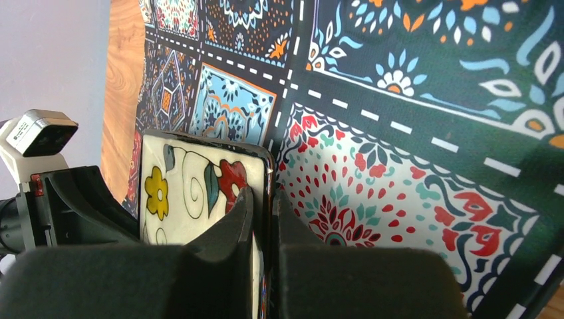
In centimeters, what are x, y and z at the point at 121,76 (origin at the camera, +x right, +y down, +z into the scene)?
(-26.0, -13.3, 46.7)

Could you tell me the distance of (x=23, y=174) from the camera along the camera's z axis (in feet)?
0.851

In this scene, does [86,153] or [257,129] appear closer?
[257,129]

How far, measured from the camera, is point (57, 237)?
262 millimetres

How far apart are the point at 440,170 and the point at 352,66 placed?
55 millimetres

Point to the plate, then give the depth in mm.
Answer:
(193,193), 200 mm

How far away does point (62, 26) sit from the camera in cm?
54.0

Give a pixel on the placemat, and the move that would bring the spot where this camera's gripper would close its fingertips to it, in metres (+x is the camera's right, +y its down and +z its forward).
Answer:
(412, 133), offset (0.053, -0.028, -0.048)

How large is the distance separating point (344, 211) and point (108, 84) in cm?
58.3

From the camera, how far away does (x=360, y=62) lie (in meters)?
0.117

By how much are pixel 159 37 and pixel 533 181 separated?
346 mm

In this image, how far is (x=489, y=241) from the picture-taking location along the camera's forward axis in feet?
0.277

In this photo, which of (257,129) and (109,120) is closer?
(257,129)

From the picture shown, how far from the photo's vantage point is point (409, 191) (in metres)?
0.103

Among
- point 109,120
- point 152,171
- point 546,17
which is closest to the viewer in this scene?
point 546,17

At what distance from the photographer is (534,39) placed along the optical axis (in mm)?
73

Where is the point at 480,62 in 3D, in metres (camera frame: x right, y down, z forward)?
(0.059, -0.028, 0.083)

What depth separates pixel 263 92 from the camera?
0.171 meters

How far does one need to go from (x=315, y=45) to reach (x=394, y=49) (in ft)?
0.140
